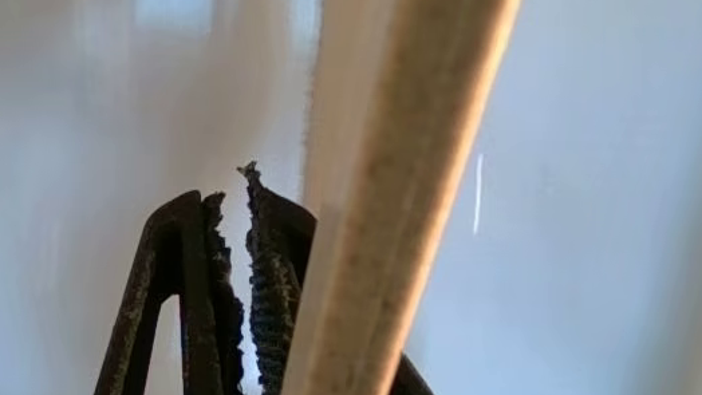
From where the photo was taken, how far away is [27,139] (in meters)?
0.593

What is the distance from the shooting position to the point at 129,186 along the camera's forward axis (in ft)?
1.995

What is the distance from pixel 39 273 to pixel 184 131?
14.8 centimetres

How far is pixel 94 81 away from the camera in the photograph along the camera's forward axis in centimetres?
60.3

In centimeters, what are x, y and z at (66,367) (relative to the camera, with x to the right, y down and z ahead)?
(-20.8, 12.4, 60.1)

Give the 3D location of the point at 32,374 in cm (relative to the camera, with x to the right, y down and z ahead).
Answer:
(-23.2, 12.9, 59.6)

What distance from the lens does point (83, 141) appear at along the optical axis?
0.602 metres

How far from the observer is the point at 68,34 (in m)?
0.598

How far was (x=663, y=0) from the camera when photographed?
63.1cm

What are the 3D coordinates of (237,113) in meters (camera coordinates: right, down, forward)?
(-0.083, -0.061, 0.624)

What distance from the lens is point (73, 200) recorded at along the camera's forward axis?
0.601 meters

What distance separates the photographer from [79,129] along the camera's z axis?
60.1cm

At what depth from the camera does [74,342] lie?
603mm
